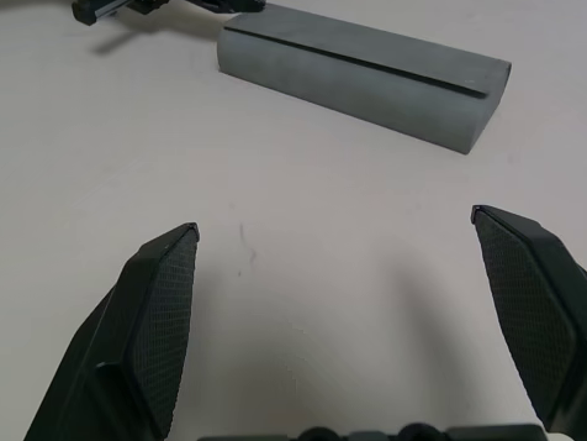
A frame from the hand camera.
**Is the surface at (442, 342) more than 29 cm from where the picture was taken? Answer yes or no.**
no

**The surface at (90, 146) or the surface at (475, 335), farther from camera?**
the surface at (90, 146)

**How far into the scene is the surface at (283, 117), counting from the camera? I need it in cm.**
roughly 25.6 cm

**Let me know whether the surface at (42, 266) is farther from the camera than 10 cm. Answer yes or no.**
yes

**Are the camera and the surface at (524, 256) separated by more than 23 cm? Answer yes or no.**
no

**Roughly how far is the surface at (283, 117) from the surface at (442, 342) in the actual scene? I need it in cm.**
roughly 14.3 cm

